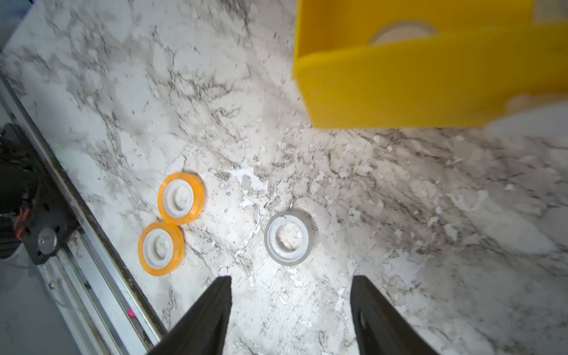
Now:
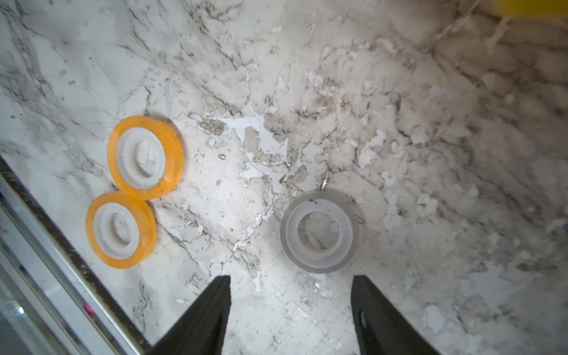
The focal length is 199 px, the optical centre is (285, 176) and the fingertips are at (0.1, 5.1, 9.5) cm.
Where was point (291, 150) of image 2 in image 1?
[270, 186]
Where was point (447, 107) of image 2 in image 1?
[356, 155]
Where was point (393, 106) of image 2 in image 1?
[327, 157]
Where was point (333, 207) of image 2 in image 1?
[296, 220]
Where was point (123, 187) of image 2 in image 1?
[166, 217]
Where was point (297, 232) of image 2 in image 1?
[275, 239]
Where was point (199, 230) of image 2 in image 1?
[212, 245]
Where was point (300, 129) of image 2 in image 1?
[275, 174]
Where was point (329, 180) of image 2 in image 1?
[294, 203]
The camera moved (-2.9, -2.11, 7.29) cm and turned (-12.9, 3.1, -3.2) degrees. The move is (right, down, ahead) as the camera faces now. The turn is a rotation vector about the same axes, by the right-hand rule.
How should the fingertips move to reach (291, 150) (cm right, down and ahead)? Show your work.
Match in image 1: (270, 186)
Lens distortion: small
Without the rotation = (270, 186) rotated by (12.9, -3.1, 3.2) degrees = (259, 140)
Disparity in x = 259 - 291 = -32 px
Pixels from centre = 259 - 285 = -26 px
Depth = (focal length × move right - pixels from centre × move ahead) / disparity = (199 × (-2.9) - (-26) × 7.29) / (-32) = (-577.1 - (-189.54)) / (-32) = -387.56 / (-32) = 12.1 cm
Right of the camera = (x - centre x) × depth / focal length = (291 - 285) × 12.1 / 199 = 0.4 cm
Down from the camera = (y - centre y) × depth / focal length = (150 - 176) × 12.1 / 199 = -1.6 cm
Offset = (right, down, depth) - fingertips = (0.4, -1.6, 12.1) - (0.1, 5.1, 9.5) = (0.3, -6.7, 2.6) cm
Between the fingers? no
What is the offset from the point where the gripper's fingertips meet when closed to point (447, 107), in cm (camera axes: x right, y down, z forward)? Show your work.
Match in image 1: (356, 155)
Lens distortion: small
Without the rotation = (356, 155) rotated by (12.9, -3.1, 3.2) degrees = (350, 113)
Disparity in x = 350 - 447 = -97 px
Pixels from centre = 350 - 285 = 65 px
Depth = (focal length × move right - pixels from centre × move ahead) / disparity = (199 × (-2.9) - 65 × 7.29) / (-97) = (-577.1 - 473.85) / (-97) = -1050.95 / (-97) = 10.8 cm
Right of the camera ≈ 8.8 cm
Down from the camera ≈ -3.5 cm
Offset = (right, down, depth) - fingertips = (8.8, -3.5, 10.8) - (0.1, 5.1, 9.5) = (8.7, -8.6, 1.3) cm
Between the fingers? no
